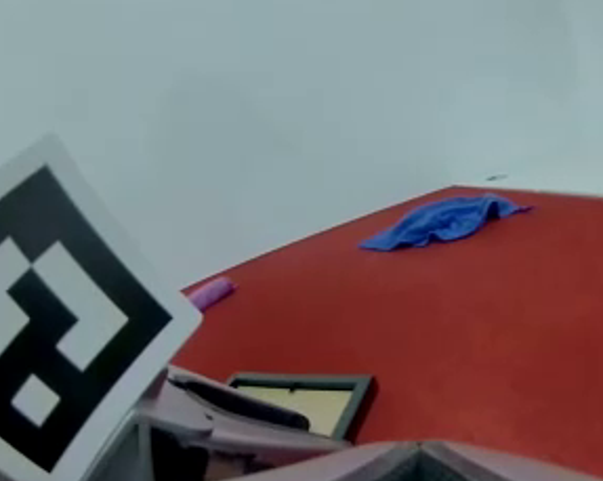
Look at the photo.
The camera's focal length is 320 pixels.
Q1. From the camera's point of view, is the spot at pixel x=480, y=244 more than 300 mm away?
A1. yes

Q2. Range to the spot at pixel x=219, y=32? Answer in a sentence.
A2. Relative to the camera, the spot at pixel x=219, y=32 sits at a depth of 74.8 cm.

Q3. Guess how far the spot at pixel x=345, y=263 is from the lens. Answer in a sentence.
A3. Seen from the camera, the spot at pixel x=345, y=263 lies at a depth of 53.1 cm.

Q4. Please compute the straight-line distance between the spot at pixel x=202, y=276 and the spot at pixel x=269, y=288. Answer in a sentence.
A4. From the spot at pixel x=202, y=276 to the spot at pixel x=269, y=288 it is 33.6 cm.

